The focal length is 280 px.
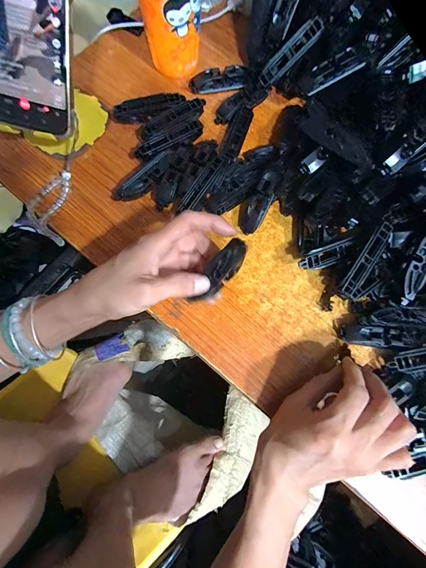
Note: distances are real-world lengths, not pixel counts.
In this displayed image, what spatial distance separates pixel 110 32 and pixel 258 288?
0.378 metres

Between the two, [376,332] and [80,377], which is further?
[80,377]

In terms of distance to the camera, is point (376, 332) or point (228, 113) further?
point (228, 113)

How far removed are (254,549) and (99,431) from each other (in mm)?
299

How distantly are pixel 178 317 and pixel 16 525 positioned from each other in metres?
0.186

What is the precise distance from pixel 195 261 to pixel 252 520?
22.1 centimetres

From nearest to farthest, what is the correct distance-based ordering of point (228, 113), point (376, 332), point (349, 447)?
point (349, 447) → point (376, 332) → point (228, 113)

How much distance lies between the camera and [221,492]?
15.90 inches

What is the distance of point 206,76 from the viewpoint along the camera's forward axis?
335mm

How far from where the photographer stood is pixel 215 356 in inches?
10.59

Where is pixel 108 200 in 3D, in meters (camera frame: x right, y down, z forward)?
(-0.114, -0.091, 0.306)

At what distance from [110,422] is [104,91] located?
0.468 metres

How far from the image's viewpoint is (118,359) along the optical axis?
0.454m

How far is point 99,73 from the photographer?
0.342 m

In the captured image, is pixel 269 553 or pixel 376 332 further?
pixel 376 332

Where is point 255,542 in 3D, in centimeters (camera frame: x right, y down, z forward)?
(3.4, 20.5, 22.2)

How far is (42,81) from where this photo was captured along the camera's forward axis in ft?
0.816

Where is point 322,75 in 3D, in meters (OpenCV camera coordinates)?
(0.116, -0.221, 0.298)

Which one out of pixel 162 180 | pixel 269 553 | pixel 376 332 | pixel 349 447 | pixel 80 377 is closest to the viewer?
pixel 349 447

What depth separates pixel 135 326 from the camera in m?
0.503

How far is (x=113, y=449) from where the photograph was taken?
424 mm

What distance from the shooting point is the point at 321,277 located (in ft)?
0.971

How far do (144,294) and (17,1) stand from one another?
25.5 centimetres
